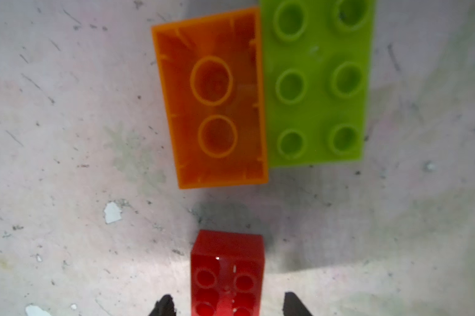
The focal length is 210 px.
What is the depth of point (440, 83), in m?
0.076
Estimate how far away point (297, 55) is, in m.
0.060
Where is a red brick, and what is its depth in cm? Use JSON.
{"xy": [226, 281], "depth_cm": 8.9}
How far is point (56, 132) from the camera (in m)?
0.101
